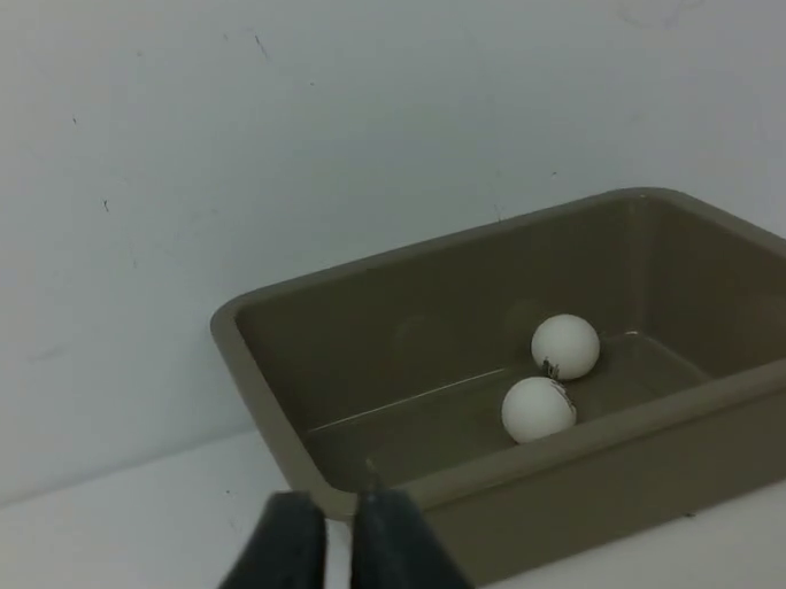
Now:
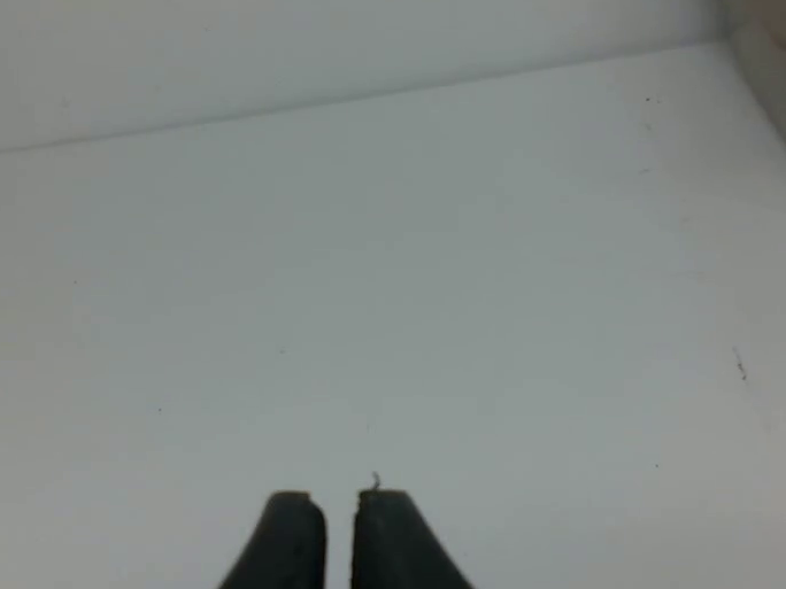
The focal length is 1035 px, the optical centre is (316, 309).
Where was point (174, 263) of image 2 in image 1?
out of view
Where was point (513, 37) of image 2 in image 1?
[106, 440]
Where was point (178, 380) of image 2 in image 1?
out of view
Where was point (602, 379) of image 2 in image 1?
out of view
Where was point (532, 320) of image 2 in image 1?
out of view
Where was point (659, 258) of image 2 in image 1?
out of view
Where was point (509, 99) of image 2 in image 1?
[110, 502]
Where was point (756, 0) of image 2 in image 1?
[283, 451]
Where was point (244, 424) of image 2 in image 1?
out of view
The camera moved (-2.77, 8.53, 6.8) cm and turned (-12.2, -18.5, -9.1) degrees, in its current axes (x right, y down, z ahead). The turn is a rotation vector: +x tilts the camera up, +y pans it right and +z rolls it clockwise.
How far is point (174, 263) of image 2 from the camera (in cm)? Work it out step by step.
Same point in image 1: out of view, so can't triangulate
Depth ≈ 46.8 cm
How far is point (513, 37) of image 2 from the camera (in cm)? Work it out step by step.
Same point in image 1: (106, 440)
Lens distortion: small
Corrected for the turn = (106, 440) rotated by (12.2, 18.5, 9.1) degrees = (443, 210)
Disparity in y = 210 − 37 = 173 px
Pixels from centre = 210 − 309 = -99 px
Depth = (focal length × move down − pixels from centre × move ahead) / disparity = (1035 × 8.53 − (-99) × 6.8) / 173 = (8828.55 − (-673.2)) / 173 = 9501.75 / 173 = 54.9 cm
